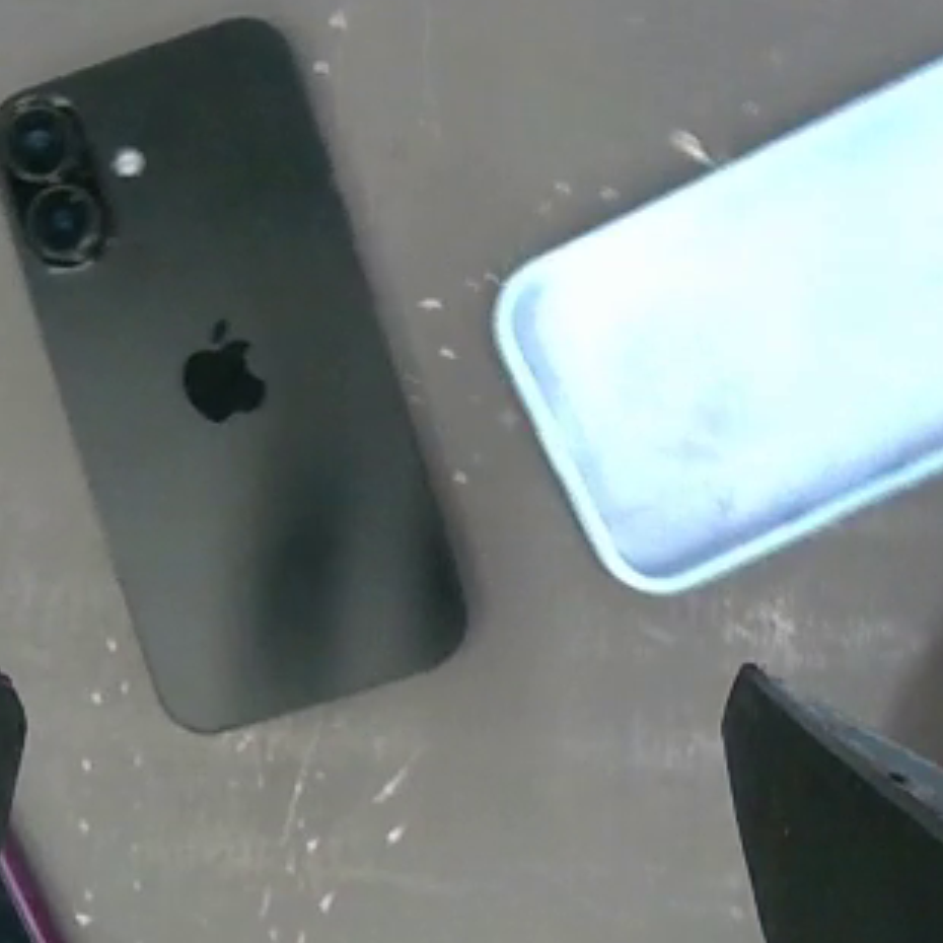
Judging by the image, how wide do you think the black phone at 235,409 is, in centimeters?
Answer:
Probably around 7.1 cm.
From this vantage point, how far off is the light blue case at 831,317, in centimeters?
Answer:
I'd estimate 25.6 cm.
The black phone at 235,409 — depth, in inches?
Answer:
About 10.2 in.
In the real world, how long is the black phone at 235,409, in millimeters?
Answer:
It's about 146 mm long.
